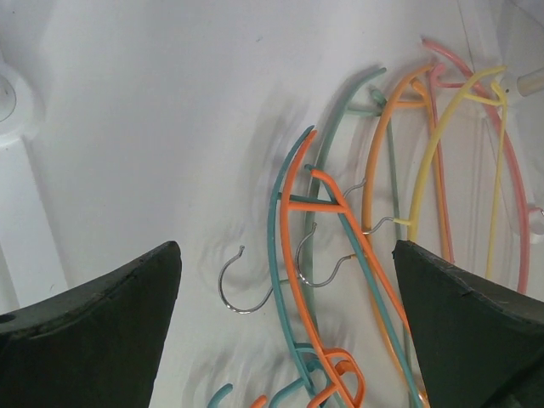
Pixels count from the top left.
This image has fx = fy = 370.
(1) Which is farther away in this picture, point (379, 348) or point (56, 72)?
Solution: point (379, 348)
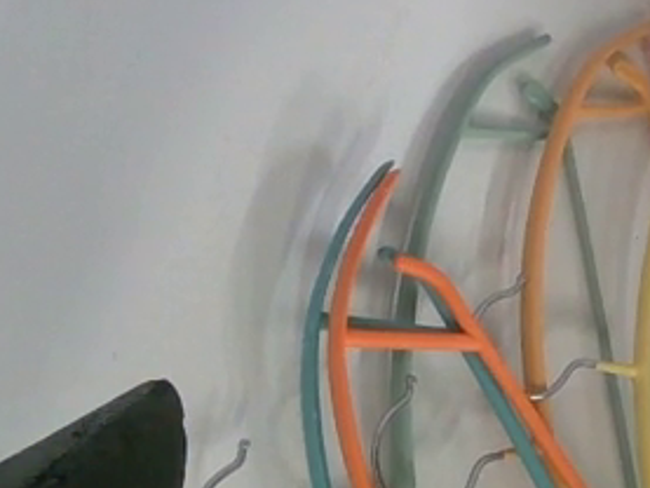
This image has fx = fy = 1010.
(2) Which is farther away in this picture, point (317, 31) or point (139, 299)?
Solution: point (317, 31)
